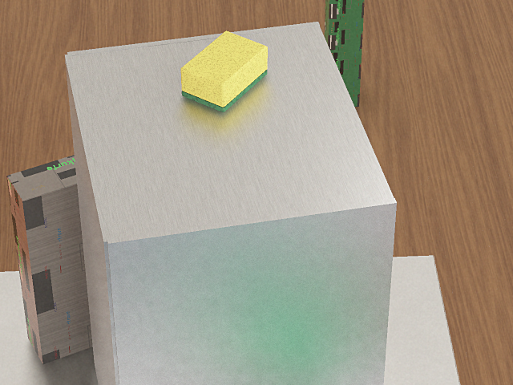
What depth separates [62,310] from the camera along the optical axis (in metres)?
2.04

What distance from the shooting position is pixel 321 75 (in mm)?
1733

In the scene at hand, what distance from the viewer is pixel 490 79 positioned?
400.4cm

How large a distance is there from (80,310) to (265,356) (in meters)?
0.45

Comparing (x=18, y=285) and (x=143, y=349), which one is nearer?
(x=143, y=349)

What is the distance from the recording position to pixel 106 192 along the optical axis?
1581 millimetres

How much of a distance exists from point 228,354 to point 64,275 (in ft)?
1.35

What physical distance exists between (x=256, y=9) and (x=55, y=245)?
7.756 feet

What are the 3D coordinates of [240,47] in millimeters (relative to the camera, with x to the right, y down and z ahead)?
(-17, -155, 1709)

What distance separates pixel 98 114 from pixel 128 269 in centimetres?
20.9

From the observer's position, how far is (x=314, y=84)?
5.644 feet

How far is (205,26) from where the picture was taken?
13.738 feet

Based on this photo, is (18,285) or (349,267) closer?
(349,267)

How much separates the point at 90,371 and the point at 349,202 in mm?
626

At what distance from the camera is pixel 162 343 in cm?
162.4

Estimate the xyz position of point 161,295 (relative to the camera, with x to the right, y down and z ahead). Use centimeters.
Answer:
(-9.4, 10.2, 158.1)

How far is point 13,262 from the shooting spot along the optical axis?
137.16 inches

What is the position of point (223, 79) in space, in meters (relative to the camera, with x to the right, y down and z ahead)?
(-0.035, -0.119, 1.665)

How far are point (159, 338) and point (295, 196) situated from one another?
0.20 m

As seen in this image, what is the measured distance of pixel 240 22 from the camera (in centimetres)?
420.1
